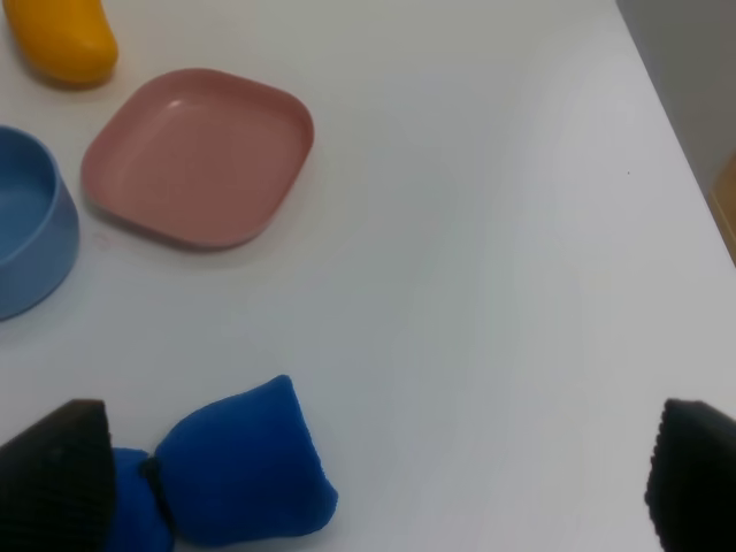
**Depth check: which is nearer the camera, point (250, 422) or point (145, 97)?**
point (250, 422)

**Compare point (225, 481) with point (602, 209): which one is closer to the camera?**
point (225, 481)

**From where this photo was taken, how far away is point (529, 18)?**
58 cm

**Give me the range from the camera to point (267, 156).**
48 cm

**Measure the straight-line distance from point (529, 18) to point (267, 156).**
26 cm

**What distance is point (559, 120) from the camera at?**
52 cm

